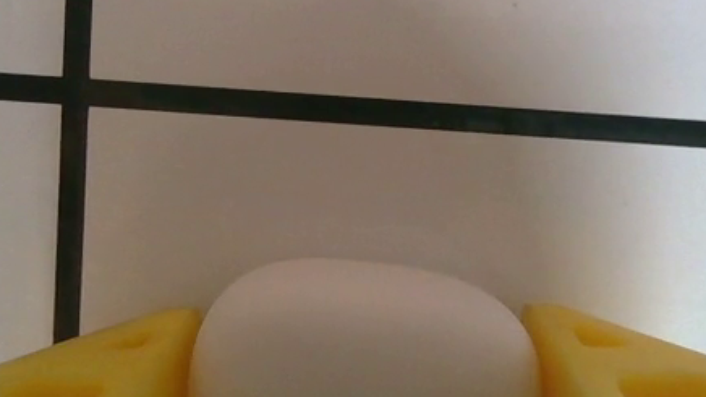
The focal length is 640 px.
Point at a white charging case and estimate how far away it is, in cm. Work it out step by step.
Pixel: (342, 376)
Edges: (190, 375), (536, 375)
Span in the image = 536 - 190 = 346 px
Real span ≈ 4.1 cm
Distance = focal length * real span / span in the image = 640 * 4.1 / 346 = 7.6 cm
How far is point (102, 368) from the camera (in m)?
0.07
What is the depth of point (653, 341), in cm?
7.6
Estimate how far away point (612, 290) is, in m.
0.09
